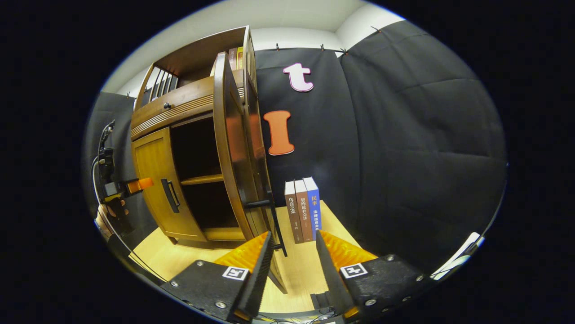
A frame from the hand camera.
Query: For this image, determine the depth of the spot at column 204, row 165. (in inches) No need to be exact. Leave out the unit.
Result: 31
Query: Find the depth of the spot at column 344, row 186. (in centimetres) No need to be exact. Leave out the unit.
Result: 102
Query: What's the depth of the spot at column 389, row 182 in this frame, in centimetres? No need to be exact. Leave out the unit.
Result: 73
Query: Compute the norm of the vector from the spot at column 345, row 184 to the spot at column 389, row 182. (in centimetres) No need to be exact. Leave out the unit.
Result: 35
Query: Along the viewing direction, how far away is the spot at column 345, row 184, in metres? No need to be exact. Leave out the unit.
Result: 1.01
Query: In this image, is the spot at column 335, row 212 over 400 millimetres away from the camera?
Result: Yep.
